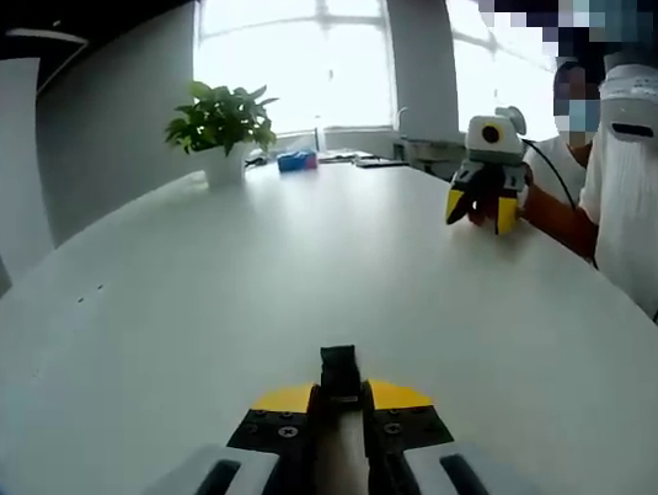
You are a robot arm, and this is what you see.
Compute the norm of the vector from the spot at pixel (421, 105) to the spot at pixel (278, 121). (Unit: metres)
1.25
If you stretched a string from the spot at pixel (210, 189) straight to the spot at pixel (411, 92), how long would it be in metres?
1.98
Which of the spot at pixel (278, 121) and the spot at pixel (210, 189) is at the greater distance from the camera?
spot at pixel (278, 121)
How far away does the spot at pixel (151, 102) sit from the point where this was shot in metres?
1.63
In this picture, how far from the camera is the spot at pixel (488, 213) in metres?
0.30
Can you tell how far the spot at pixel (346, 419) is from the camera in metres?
0.11
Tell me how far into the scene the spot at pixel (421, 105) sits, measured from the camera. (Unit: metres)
1.97
